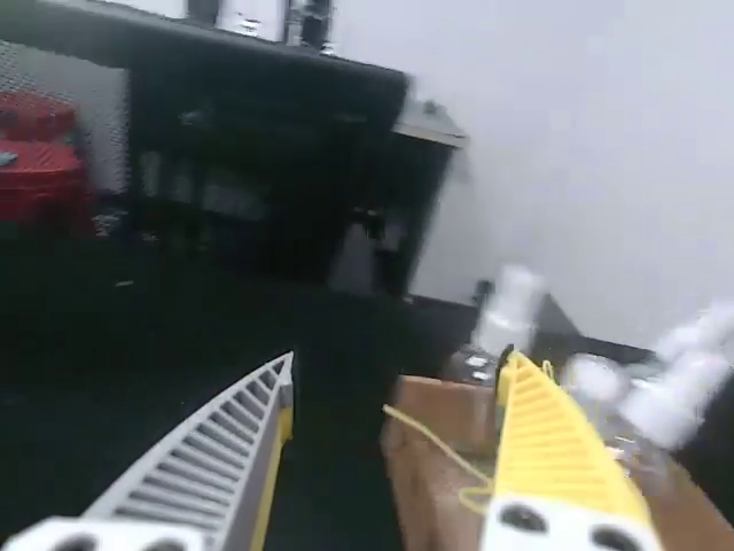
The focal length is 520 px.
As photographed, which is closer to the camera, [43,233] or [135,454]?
[135,454]

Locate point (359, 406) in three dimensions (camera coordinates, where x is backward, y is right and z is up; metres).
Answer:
(-0.352, 0.004, -0.093)

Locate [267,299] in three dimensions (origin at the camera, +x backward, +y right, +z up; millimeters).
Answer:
(-444, -73, -25)

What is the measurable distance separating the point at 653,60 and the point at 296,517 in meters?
1.567

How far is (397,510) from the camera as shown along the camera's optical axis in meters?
0.286

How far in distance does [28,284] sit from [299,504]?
0.864 feet

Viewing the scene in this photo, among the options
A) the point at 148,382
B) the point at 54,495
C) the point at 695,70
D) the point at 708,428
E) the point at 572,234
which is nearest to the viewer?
the point at 54,495

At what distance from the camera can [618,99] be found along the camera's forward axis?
60.53 inches

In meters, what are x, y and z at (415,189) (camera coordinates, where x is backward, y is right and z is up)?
(-1.838, 0.221, 0.279)

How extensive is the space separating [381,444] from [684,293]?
3.420 feet

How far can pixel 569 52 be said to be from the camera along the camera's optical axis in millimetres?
1771

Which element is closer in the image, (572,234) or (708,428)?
(708,428)

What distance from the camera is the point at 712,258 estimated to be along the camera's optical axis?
104.8 centimetres

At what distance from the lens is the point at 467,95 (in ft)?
6.368

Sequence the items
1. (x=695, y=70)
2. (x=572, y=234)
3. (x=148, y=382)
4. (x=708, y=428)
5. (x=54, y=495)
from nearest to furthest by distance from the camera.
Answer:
1. (x=54, y=495)
2. (x=148, y=382)
3. (x=708, y=428)
4. (x=695, y=70)
5. (x=572, y=234)

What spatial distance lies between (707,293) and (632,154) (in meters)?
0.513

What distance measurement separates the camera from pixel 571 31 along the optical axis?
1.756 metres

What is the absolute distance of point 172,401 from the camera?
1.038 feet

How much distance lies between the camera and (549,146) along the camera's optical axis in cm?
185.3

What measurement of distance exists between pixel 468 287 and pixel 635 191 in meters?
0.806

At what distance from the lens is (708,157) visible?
112.0cm

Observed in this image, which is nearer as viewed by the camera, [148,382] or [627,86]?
[148,382]

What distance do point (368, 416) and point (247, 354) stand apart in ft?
0.320
